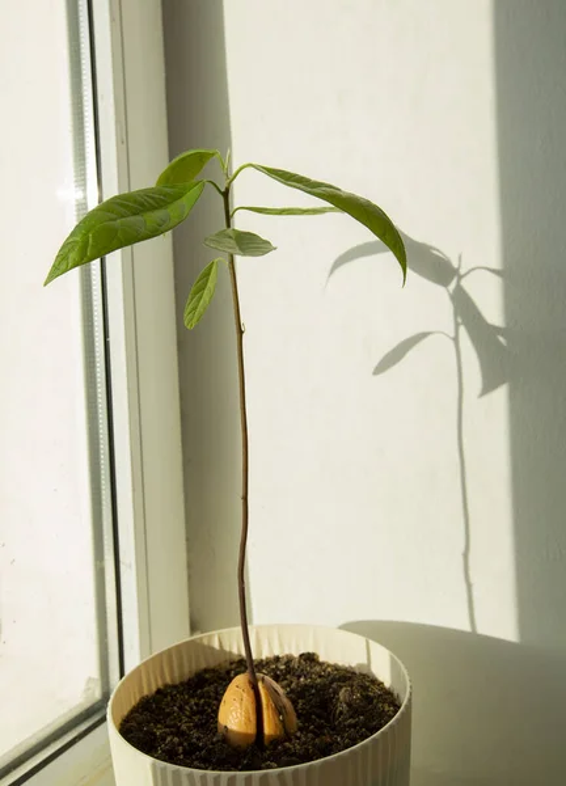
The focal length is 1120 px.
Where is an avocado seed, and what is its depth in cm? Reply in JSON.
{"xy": [248, 715], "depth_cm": 56.4}
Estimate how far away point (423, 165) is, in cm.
66.4
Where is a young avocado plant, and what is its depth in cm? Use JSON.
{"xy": [160, 218], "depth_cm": 50.4}
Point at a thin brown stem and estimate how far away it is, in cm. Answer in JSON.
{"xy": [243, 477], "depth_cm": 58.4}
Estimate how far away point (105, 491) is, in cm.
72.3
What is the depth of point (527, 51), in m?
0.629
